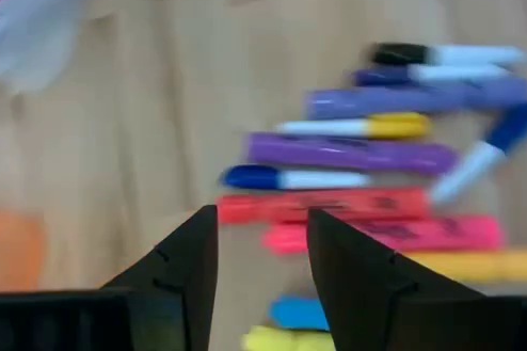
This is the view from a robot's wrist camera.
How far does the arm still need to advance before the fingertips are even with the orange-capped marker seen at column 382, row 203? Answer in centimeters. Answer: ~7.1 centimeters
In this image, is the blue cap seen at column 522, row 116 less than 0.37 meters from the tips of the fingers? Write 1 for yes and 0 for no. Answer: 1
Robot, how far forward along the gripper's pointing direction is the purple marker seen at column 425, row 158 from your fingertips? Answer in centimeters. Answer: ~7.9 centimeters
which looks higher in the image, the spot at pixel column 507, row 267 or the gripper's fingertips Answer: the gripper's fingertips
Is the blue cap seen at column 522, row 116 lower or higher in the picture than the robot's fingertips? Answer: higher
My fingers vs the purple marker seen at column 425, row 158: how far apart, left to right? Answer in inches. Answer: right: 3.6 inches
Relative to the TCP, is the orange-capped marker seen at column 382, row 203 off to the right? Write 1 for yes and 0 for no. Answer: 1
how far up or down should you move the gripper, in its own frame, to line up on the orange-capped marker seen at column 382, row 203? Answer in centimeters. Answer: down: 2.9 centimeters
